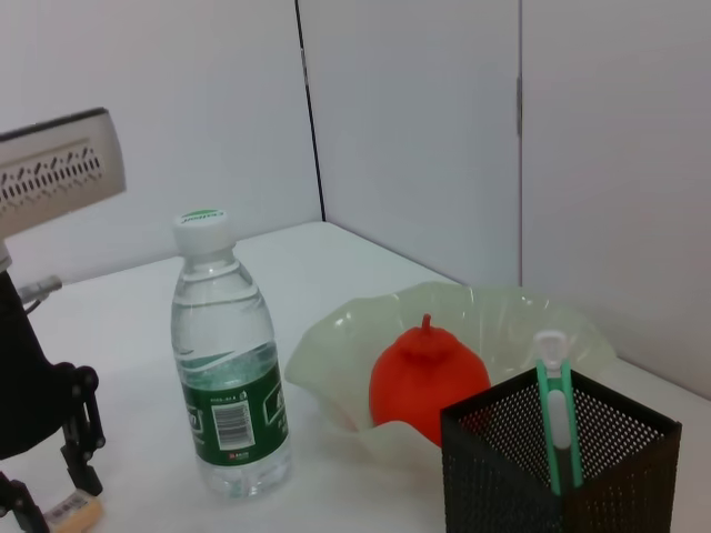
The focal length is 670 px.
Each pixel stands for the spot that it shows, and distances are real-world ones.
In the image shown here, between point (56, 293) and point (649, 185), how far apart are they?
2.082ft

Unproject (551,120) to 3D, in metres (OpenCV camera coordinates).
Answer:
(0.147, -0.116, 0.530)

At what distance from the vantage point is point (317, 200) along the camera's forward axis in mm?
940

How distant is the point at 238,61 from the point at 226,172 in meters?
0.138

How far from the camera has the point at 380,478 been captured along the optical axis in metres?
0.431

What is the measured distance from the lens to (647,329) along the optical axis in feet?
1.656

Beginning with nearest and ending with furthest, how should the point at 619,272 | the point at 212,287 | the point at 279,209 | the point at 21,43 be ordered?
the point at 212,287 < the point at 619,272 < the point at 21,43 < the point at 279,209

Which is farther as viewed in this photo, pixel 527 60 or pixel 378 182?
pixel 378 182

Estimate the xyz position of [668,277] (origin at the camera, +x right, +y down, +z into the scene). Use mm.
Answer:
(214, 6, 476)

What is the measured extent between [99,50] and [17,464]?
1.562 ft

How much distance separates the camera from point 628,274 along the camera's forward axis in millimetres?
506

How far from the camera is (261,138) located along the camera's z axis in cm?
87.6

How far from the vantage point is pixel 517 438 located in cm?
33.0

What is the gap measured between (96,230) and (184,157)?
138 millimetres

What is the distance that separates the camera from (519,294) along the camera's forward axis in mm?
531

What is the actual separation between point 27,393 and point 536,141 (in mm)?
411

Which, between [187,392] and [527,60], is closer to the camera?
[187,392]

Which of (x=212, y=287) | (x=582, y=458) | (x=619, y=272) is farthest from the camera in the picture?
(x=619, y=272)

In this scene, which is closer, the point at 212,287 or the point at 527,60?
the point at 212,287

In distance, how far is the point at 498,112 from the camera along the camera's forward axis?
58.2 centimetres

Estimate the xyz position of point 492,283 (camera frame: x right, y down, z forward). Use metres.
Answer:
(0.125, 0.015, 0.652)

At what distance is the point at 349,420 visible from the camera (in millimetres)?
432

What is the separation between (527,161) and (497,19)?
0.118 m
